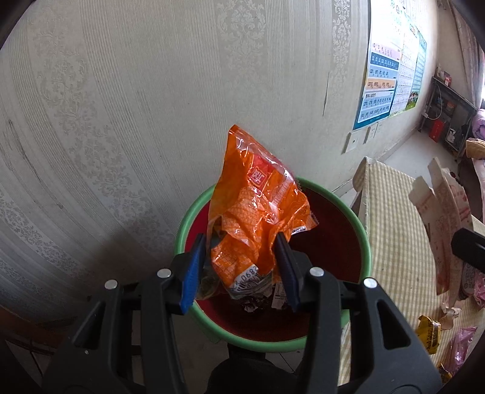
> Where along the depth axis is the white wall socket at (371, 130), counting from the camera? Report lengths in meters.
0.617 m
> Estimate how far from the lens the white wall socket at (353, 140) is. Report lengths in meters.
0.573 m
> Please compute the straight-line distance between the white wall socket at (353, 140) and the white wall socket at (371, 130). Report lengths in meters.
0.165 m
